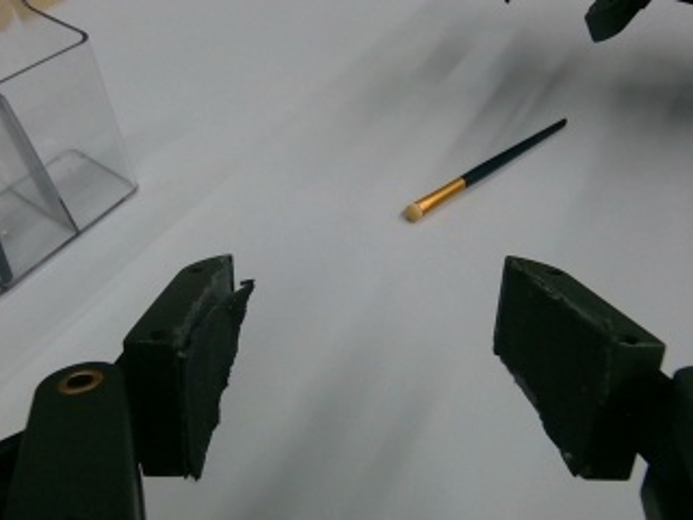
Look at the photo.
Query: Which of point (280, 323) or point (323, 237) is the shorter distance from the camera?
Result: point (280, 323)
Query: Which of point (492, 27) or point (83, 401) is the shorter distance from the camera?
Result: point (83, 401)
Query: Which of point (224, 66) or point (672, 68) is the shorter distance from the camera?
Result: point (224, 66)
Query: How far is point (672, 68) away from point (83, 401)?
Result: 47.4 cm
